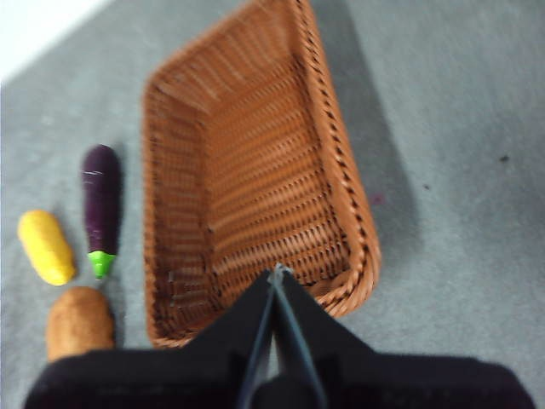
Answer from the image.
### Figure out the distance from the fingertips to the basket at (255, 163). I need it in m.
0.241m

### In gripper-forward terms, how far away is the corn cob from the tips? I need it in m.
0.308m

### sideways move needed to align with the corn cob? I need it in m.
left: 0.278m

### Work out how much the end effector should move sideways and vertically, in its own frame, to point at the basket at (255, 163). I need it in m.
left: 0.022m, then down: 0.021m

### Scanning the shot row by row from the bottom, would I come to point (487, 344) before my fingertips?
yes

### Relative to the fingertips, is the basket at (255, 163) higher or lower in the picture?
higher

